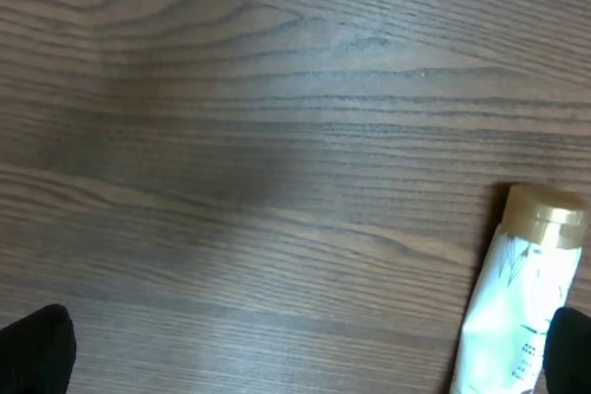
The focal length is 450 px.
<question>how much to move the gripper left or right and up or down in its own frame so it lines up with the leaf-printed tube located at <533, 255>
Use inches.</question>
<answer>right: 5.6 in, then down: 3.7 in</answer>
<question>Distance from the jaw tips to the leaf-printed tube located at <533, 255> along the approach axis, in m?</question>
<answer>0.153 m</answer>
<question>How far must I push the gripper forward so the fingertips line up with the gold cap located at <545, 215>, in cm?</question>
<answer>15.9 cm</answer>
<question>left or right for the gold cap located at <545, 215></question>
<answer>right</answer>
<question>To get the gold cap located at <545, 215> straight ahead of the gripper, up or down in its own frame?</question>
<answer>down</answer>
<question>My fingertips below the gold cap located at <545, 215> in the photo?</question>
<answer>yes</answer>
